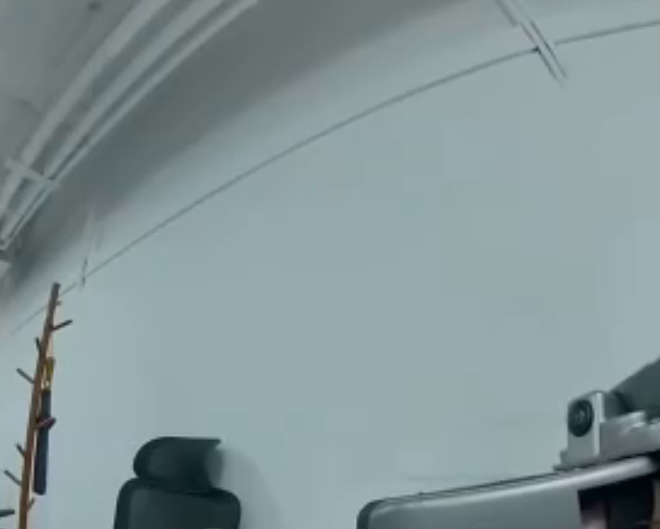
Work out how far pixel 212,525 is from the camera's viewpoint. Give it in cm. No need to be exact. It's 73 cm away.
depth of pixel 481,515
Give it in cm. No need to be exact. That's 10 cm.
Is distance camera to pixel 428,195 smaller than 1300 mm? yes
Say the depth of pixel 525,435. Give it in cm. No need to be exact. The depth is 64 cm.
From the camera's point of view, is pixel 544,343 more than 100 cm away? no
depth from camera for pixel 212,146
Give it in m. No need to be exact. It's about 1.71 m away.
